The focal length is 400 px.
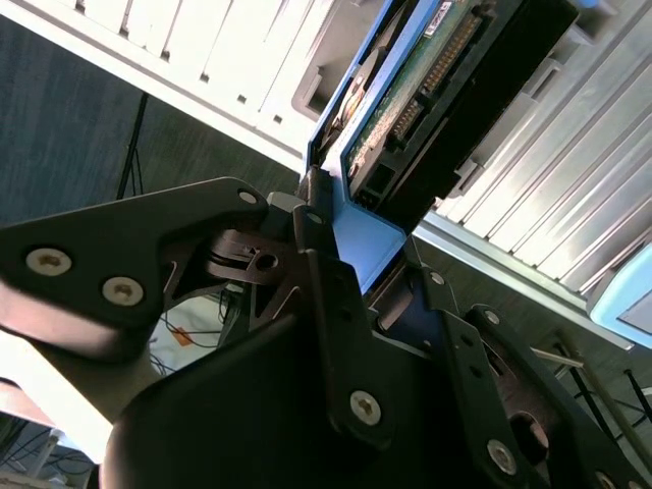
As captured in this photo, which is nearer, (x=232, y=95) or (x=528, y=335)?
(x=232, y=95)

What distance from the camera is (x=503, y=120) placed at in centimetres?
40.0

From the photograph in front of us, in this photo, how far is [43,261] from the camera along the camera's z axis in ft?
0.21

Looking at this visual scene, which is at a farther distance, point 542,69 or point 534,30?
point 542,69

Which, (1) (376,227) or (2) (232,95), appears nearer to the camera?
(1) (376,227)

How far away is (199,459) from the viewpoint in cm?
5.2

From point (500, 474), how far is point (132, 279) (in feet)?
0.23

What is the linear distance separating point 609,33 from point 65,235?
0.47m

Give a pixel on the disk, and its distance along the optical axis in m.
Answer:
(429, 76), 0.112 m

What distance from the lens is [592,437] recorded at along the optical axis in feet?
0.29

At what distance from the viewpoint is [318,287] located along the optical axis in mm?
85

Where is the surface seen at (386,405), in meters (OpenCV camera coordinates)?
(0.010, 0.028, 0.068)

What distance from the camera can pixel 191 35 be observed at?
14.54 inches

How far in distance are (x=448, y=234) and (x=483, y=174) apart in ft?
0.26

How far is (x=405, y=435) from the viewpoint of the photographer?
0.07 meters

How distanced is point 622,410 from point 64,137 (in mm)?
2470

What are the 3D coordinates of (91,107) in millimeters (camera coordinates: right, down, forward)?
(-722, -417, 1234)

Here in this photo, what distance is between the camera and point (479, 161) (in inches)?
16.34
